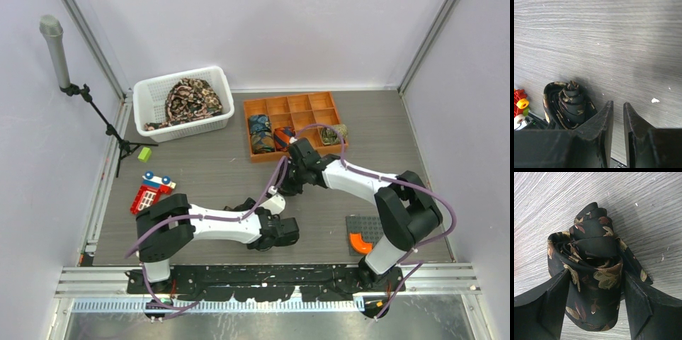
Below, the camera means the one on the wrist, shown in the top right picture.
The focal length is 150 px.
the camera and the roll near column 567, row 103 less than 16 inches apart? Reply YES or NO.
YES.

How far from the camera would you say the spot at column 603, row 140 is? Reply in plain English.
The camera is separated from the spot at column 603, row 140 by 2.9 inches.

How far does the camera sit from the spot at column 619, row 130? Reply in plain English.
From the viewpoint of this photo, the spot at column 619, row 130 is 10.0 inches away.

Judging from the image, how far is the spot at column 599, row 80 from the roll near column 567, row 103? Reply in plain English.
The spot at column 599, row 80 and the roll near column 567, row 103 sit about 2.3 inches from each other.

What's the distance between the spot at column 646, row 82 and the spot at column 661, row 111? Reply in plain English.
The distance of the spot at column 646, row 82 from the spot at column 661, row 111 is about 1.6 inches.

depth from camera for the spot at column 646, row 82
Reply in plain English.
Relative to the camera, the spot at column 646, row 82 sits at a depth of 6.6 inches.

